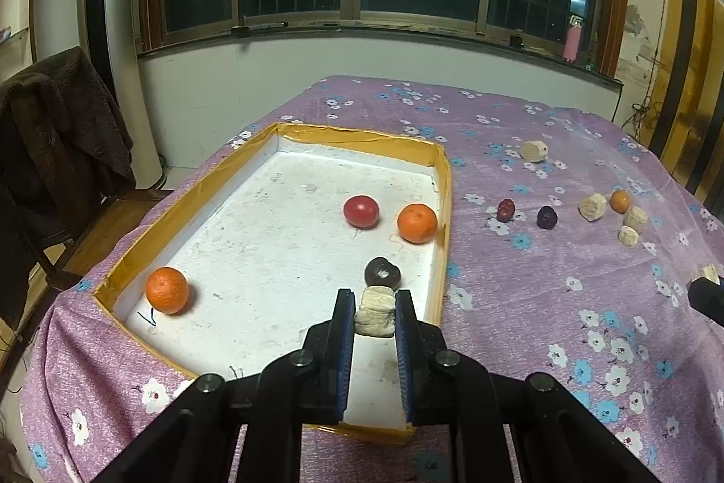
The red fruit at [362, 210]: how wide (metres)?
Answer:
0.031 m.
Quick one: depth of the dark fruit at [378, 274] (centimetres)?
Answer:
21.6 cm.
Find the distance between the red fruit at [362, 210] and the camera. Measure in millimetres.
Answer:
266 mm.
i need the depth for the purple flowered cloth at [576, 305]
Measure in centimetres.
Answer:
21.4 cm.
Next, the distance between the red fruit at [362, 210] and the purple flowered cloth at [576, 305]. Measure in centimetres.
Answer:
20.6 cm.
